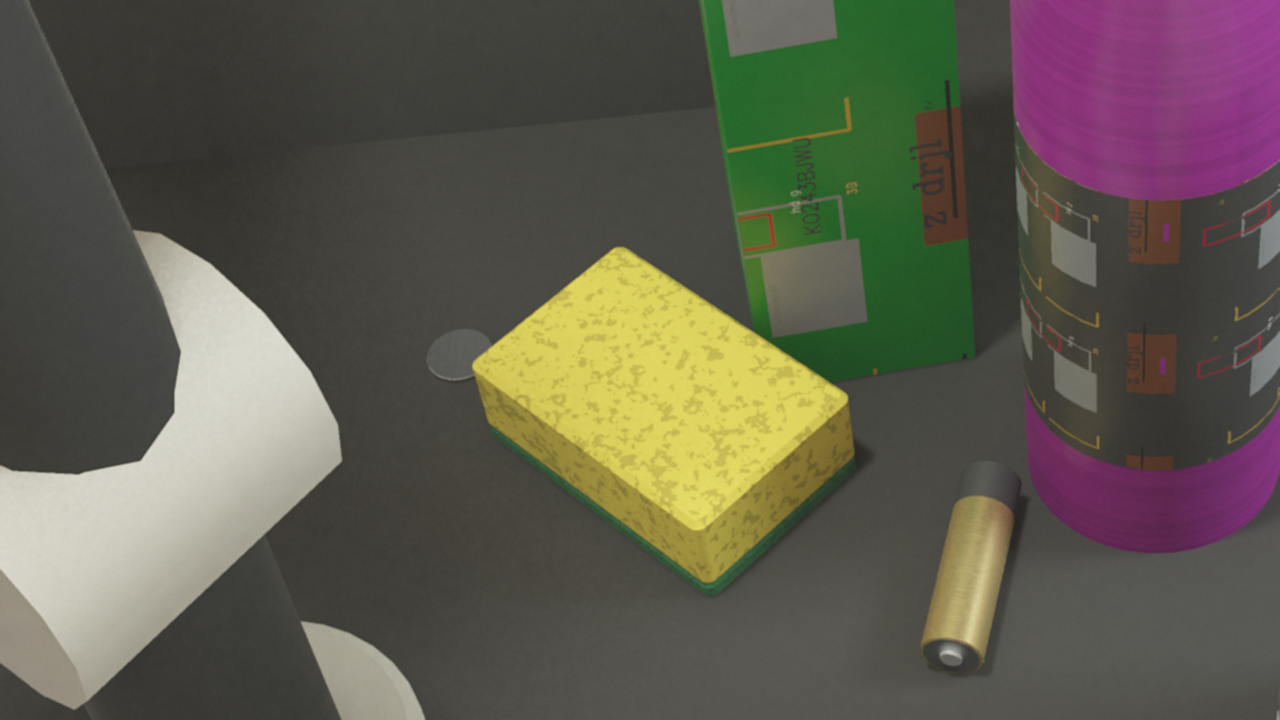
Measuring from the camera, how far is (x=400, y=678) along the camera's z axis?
71.7 centimetres

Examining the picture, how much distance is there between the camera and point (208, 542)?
582mm

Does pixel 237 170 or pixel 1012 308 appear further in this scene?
pixel 237 170

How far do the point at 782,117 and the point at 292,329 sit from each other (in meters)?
0.218

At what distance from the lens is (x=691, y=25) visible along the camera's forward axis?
0.871 metres

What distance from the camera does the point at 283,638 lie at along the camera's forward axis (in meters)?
0.643

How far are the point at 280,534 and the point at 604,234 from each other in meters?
0.156

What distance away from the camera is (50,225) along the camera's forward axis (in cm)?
52.1

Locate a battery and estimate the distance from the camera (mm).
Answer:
(971,568), 732 mm

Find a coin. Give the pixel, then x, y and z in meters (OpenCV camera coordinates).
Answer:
(457, 355), at (-0.060, -0.001, 0.836)

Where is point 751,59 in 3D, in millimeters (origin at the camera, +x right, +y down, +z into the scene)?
(31, -83, 702)

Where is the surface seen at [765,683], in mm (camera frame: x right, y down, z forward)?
(37, 94, 738)

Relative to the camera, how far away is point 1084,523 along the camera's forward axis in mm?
751

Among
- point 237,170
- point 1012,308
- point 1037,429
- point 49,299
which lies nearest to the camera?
point 49,299

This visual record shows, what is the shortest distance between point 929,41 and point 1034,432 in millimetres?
124

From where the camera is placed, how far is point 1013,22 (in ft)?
2.086

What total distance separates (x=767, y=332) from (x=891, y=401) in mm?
47

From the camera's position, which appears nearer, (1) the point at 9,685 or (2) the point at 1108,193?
(2) the point at 1108,193

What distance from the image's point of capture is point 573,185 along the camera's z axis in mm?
884
